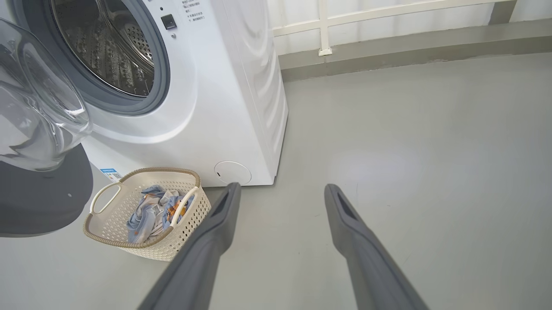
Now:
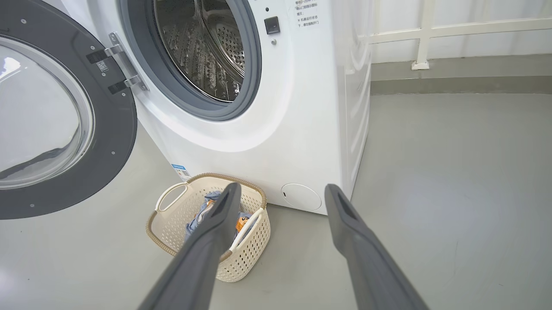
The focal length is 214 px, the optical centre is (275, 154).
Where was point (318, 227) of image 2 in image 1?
[255, 198]
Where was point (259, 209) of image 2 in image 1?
[194, 188]
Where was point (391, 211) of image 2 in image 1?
[309, 171]
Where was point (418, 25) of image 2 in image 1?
[317, 16]
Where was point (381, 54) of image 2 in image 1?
[293, 44]
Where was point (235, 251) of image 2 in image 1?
[176, 227]
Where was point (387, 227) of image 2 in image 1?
[306, 184]
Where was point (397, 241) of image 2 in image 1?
[314, 192]
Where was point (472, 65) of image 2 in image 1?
[364, 47]
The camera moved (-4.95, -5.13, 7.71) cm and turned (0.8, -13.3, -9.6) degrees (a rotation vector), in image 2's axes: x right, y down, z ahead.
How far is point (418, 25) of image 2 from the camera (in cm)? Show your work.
Same point in image 1: (317, 16)
Lens distortion: too large to triangulate
Depth ≈ 83.9 cm
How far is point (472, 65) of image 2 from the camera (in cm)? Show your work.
Same point in image 1: (364, 47)
Lens distortion: too large to triangulate
Depth ≈ 82.9 cm
